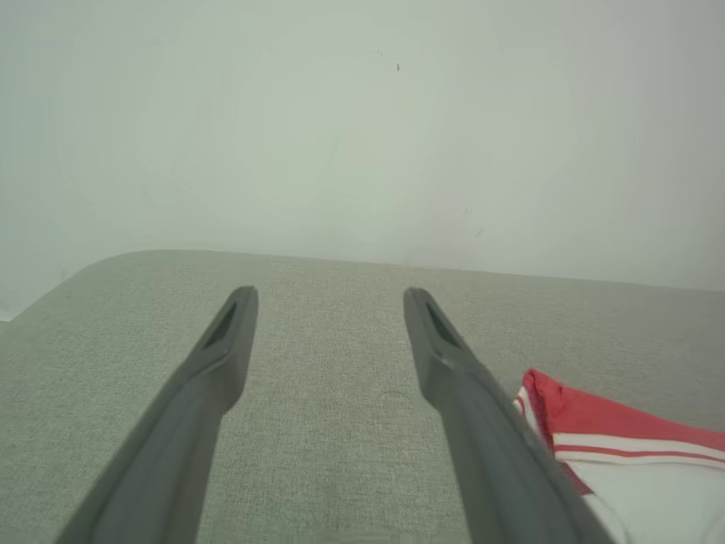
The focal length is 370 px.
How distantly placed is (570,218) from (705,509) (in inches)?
21.39

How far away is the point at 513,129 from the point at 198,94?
50.1 centimetres

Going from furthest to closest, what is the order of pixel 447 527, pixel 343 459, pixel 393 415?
pixel 393 415
pixel 343 459
pixel 447 527

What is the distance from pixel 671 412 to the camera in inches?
11.61

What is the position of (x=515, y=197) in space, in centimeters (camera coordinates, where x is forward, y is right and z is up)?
(66.1, 25.9, 12.7)

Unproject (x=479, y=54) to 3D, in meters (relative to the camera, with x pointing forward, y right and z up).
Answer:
(0.566, 0.172, 0.320)

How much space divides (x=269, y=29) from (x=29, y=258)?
0.637 meters

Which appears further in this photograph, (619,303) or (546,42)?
(546,42)

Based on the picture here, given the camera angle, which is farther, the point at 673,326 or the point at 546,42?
the point at 546,42

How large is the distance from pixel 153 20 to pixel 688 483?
0.769 m

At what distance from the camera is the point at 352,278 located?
43.9 centimetres

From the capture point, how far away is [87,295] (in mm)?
361

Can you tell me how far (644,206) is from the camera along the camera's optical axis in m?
0.682

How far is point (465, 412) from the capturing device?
0.078 metres

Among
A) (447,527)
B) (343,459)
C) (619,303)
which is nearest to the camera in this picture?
(447,527)

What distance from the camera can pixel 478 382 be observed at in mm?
80

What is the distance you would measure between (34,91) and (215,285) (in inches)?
19.85

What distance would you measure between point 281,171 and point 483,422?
0.598 meters

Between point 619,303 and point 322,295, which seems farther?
point 619,303

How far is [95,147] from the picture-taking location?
0.572 m

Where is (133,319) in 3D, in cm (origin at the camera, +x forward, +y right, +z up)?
(32.5, -22.0, -4.6)

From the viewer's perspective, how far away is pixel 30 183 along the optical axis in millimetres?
588

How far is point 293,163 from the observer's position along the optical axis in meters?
0.609
